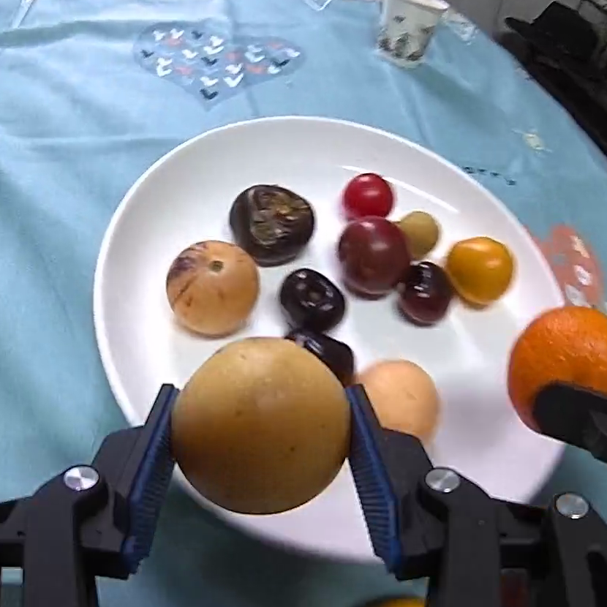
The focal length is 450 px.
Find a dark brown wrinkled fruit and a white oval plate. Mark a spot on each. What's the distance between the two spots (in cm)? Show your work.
Dark brown wrinkled fruit: pixel (270, 219), depth ≈ 22.4 cm
White oval plate: pixel (181, 199), depth ≈ 23.6 cm
Difference across the image ≈ 4.9 cm
Depth difference = 23.6 - 22.4 = 1.2 cm
Distance = √(difference across the image² + depth difference²) = √(4.9² + 1.2²) = 5.0 cm
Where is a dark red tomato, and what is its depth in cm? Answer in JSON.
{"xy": [368, 196], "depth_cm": 25.0}
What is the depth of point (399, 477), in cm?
8.0
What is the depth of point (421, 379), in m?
0.179
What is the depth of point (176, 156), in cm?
23.7
